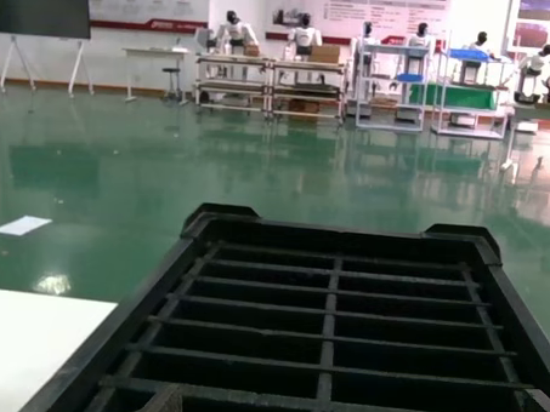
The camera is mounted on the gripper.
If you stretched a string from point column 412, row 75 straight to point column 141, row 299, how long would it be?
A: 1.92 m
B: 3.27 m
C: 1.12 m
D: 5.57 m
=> D
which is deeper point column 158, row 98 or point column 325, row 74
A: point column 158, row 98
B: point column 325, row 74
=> A
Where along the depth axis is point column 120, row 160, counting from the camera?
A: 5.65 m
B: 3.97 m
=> B
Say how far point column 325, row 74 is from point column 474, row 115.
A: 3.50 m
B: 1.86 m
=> B
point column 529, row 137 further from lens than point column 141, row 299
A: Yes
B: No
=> A
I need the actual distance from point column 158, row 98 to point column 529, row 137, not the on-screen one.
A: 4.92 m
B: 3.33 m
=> A
